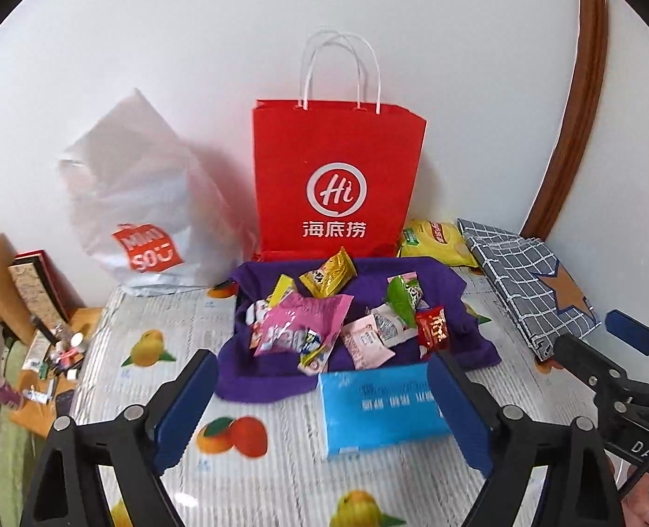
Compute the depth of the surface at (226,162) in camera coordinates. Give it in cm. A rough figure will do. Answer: about 43 centimeters
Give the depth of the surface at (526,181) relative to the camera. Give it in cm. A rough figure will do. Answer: about 56 centimeters
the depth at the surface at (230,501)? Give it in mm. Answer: about 205 millimeters
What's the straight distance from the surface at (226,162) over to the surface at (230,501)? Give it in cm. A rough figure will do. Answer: about 48 centimeters
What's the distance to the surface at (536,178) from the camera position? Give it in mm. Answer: about 550 millimeters
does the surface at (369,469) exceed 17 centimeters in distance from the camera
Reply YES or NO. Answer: YES
